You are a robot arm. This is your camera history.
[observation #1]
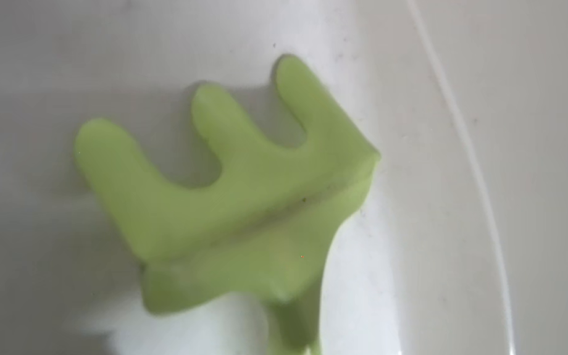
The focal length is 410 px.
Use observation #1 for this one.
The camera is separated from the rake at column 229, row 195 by 8.8 cm.
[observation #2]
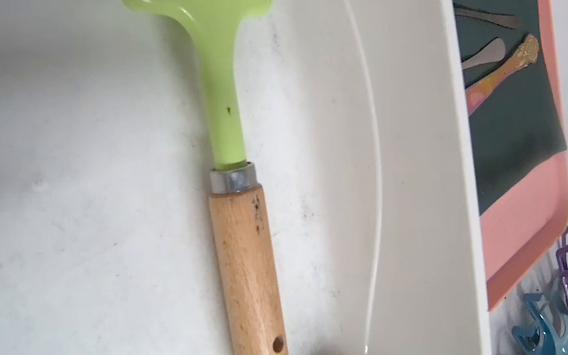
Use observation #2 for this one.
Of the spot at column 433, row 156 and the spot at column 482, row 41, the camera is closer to the spot at column 433, row 156.
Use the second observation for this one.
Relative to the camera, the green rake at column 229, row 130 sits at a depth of 16.5 cm.
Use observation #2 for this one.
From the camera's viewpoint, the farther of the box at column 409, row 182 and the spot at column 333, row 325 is the spot at column 333, row 325.
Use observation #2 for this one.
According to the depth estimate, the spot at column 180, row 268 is 17.6 cm from the camera.
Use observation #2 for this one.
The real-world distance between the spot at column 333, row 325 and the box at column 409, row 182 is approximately 8.6 cm.
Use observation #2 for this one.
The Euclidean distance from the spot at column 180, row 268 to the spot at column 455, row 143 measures 12.3 cm.
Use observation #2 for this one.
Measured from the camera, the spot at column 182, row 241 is 17.6 cm away.
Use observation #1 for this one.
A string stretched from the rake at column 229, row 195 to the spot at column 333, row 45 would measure 6.6 cm.
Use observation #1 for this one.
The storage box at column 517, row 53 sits 10.5 cm from the camera.
